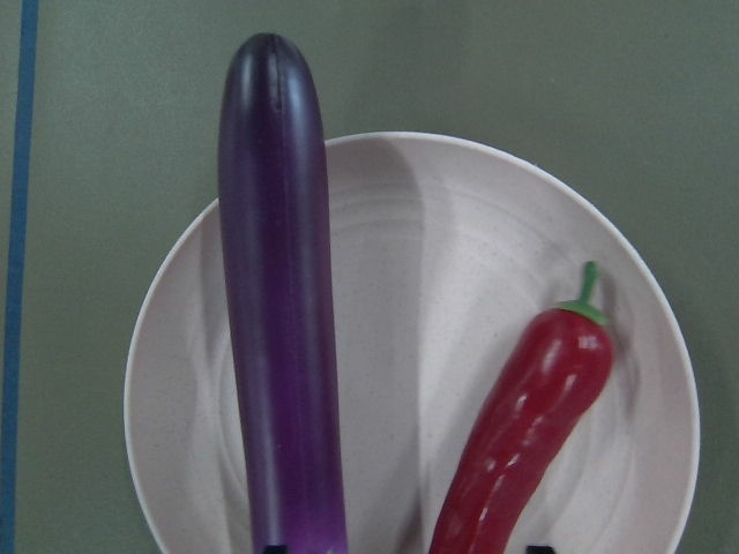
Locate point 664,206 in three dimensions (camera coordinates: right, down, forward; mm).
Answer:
(120, -30, 219)

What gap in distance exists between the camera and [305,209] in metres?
0.188

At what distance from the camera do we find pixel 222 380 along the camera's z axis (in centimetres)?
24.9

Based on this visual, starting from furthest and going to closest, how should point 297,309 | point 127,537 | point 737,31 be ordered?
point 127,537 → point 737,31 → point 297,309

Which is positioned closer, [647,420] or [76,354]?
[647,420]

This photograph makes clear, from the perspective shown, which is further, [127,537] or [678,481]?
[127,537]

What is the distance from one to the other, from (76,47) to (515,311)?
10.17 inches

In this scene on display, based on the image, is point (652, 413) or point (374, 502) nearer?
point (652, 413)

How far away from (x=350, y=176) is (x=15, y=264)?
190mm

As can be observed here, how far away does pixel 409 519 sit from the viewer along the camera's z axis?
232 millimetres

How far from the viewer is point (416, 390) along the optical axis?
0.766 ft

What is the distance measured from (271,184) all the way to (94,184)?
0.467 feet

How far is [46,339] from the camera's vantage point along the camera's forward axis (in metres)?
0.277

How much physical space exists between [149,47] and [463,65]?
0.517 feet

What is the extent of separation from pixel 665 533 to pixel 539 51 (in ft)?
0.646

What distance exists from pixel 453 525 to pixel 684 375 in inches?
4.14

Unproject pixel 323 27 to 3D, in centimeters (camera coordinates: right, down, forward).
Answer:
(-2.2, -11.9, 25.1)

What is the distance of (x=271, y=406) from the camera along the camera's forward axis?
7.56 inches

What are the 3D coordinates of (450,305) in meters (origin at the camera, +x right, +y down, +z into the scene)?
(0.035, 0.011, 0.231)

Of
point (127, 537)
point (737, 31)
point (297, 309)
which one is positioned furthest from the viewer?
point (127, 537)

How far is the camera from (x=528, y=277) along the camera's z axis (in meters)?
0.223

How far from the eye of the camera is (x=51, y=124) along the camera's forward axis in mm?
280

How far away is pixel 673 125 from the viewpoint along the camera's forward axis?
219 mm
